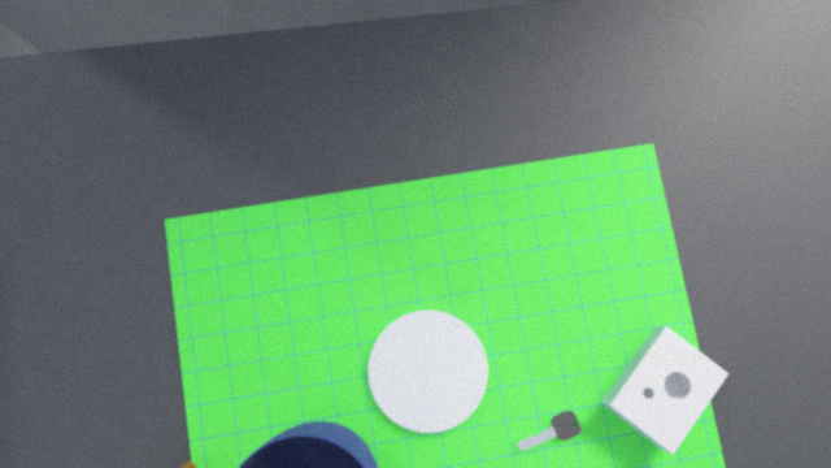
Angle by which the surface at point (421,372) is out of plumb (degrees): 90°
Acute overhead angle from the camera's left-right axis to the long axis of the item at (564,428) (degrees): 23°
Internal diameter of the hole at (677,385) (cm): 2.2 centimeters
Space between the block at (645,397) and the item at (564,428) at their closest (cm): 2.3 centimeters
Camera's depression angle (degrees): 81°
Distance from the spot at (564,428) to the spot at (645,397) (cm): 6.9 centimeters
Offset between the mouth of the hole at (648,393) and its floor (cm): 0.9 centimeters
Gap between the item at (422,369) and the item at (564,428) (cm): 4.3 centimeters
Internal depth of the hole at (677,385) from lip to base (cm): 1.5 centimeters
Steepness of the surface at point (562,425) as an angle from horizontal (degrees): 0°
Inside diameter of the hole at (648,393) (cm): 0.9 centimeters
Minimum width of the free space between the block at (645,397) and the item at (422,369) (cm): 9.4 centimeters
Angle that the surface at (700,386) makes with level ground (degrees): 0°
